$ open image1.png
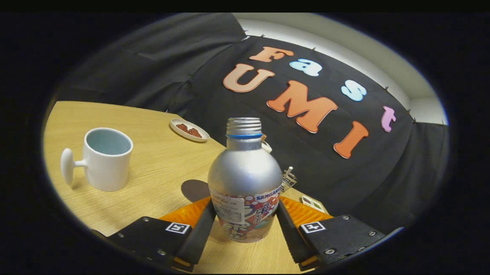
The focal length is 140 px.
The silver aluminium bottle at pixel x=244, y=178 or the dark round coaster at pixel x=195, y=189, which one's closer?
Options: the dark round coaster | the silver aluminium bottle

the silver aluminium bottle

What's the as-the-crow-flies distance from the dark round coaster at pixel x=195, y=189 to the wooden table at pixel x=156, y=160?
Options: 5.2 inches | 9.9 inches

5.2 inches

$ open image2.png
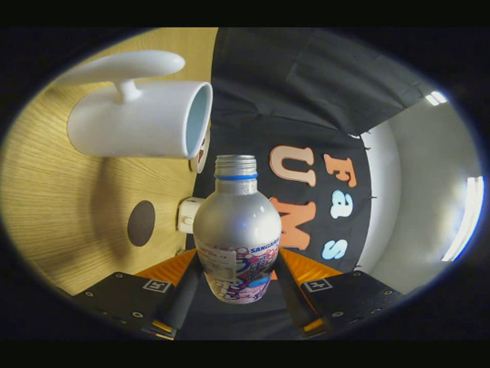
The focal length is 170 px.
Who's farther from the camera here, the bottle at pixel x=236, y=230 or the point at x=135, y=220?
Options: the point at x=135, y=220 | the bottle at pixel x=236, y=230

the point at x=135, y=220

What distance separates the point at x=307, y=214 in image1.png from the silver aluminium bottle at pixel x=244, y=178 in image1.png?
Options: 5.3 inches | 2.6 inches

2.6 inches

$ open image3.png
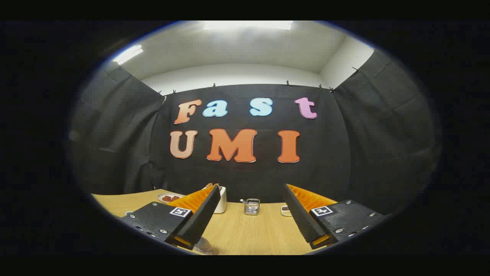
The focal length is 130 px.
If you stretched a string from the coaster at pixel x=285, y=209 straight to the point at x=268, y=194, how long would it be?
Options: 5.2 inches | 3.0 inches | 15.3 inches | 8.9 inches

8.9 inches

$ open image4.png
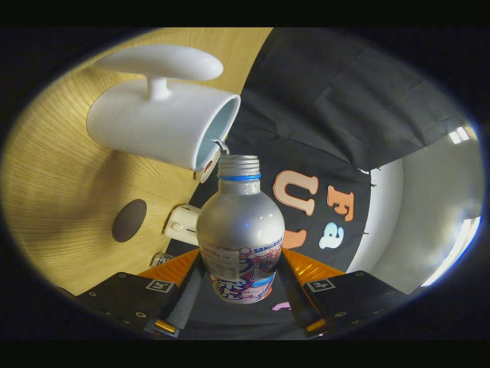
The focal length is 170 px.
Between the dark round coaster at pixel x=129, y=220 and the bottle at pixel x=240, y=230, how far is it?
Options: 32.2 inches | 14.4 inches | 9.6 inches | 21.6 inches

9.6 inches

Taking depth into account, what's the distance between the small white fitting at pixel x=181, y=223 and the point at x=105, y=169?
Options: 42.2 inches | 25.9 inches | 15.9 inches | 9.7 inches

15.9 inches

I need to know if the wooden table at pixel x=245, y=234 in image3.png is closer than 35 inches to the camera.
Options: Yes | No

Yes

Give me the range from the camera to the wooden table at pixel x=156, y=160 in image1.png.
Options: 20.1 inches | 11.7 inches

11.7 inches

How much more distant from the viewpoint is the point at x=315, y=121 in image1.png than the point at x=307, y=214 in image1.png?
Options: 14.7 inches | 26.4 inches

26.4 inches

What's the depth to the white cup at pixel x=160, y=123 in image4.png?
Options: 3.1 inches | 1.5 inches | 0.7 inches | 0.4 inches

3.1 inches

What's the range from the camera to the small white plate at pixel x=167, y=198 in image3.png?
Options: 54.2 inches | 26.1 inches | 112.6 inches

26.1 inches

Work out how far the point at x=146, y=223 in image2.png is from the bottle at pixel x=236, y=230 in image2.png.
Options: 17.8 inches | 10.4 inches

10.4 inches

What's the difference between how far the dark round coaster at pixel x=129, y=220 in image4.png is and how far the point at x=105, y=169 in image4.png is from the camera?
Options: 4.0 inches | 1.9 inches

4.0 inches

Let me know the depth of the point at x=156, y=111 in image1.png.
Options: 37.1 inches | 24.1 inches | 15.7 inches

24.1 inches

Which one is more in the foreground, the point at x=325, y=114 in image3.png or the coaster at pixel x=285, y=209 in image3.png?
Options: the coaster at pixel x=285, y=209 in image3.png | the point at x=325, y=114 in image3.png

the coaster at pixel x=285, y=209 in image3.png

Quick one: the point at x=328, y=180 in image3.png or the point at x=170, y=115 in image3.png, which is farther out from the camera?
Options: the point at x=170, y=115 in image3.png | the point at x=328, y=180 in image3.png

the point at x=170, y=115 in image3.png

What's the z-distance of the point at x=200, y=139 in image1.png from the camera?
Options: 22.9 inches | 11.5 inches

22.9 inches

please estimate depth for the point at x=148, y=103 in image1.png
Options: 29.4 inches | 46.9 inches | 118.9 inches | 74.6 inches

29.4 inches

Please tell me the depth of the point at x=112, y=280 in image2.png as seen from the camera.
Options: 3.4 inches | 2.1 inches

2.1 inches

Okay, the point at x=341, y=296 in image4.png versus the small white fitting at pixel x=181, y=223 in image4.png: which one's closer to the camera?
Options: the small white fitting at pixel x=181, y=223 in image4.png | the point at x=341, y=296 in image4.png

the point at x=341, y=296 in image4.png

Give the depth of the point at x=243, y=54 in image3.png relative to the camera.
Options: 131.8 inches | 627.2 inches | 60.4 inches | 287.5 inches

60.4 inches

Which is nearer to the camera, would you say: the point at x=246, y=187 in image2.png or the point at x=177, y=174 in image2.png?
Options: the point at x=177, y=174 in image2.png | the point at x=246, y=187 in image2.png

the point at x=246, y=187 in image2.png

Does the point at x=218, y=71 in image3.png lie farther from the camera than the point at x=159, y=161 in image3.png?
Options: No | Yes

Yes

